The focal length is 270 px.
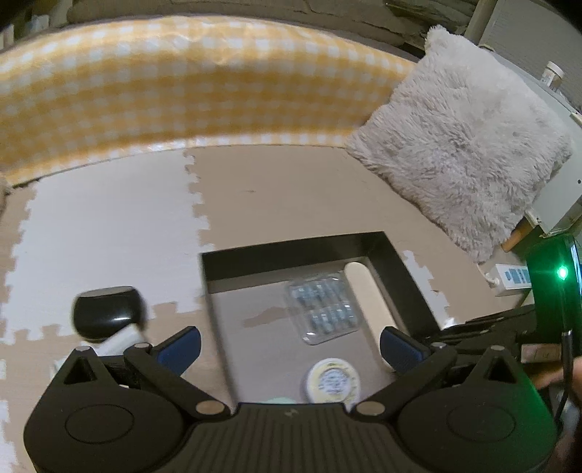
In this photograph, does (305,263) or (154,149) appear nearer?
(305,263)

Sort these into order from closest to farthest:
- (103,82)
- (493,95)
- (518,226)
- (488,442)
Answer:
(488,442) → (103,82) → (493,95) → (518,226)

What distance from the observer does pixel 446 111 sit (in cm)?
35.4

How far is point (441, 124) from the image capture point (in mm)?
365

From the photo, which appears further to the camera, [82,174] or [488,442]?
[82,174]

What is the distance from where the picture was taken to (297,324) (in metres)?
0.277

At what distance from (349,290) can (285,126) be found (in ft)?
1.114

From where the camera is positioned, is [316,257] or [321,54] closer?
[316,257]

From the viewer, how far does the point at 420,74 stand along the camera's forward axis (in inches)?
14.74

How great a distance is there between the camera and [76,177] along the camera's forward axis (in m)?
0.324

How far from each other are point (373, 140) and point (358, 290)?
1.101 ft

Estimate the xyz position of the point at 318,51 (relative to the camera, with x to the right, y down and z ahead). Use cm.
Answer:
(4.4, -33.5, 32.6)

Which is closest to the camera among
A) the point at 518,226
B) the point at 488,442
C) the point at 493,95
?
the point at 488,442

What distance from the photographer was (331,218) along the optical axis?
15.35 inches

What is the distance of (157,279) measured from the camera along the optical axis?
10.64 inches

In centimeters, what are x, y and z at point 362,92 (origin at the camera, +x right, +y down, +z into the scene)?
(13.5, -32.4, 42.3)

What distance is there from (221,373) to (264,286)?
10.5 cm

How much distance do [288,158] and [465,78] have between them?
36.9 cm

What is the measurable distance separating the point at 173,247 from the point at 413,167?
1.334ft

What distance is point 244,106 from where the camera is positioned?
1.276 feet

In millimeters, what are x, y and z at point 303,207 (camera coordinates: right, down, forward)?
(20, -83, 390)

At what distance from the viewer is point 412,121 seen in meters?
0.403

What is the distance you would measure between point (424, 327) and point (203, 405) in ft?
0.823
